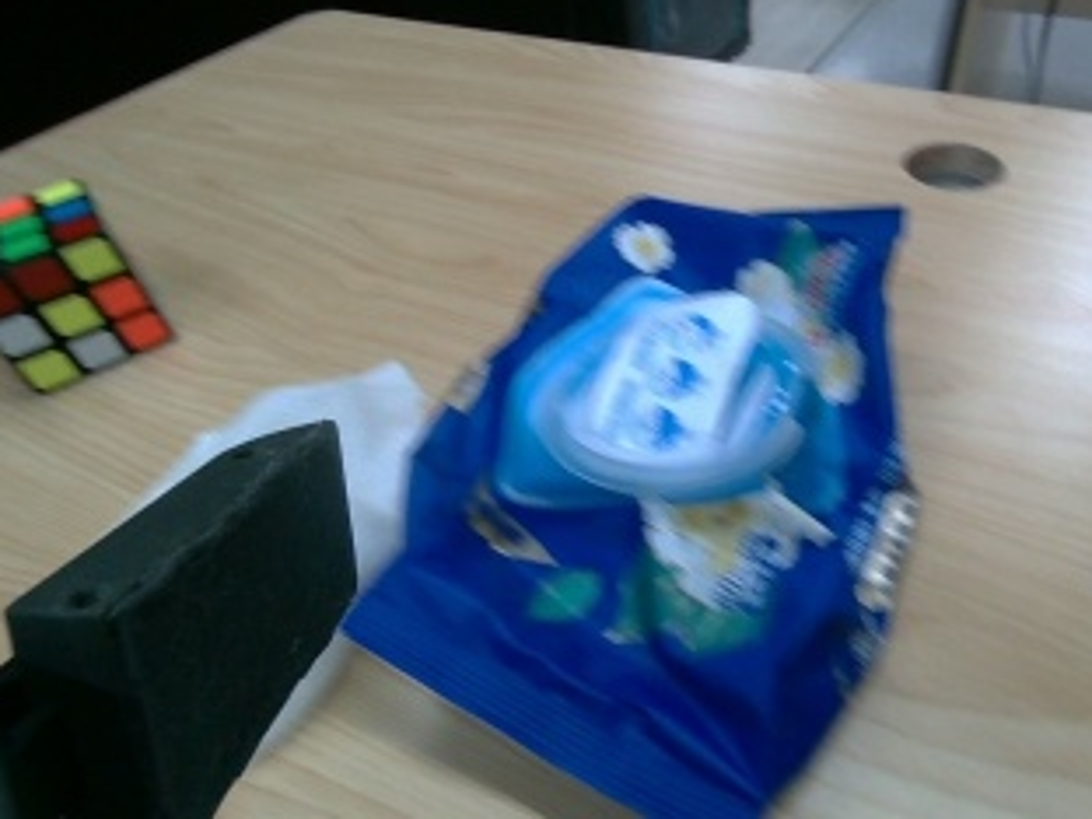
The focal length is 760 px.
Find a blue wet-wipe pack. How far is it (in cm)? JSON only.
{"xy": [631, 596], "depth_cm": 20.3}
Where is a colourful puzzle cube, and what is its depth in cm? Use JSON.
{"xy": [40, 281], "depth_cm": 29.3}
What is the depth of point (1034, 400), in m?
0.27
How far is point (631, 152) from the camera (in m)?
0.42
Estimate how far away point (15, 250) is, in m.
0.29
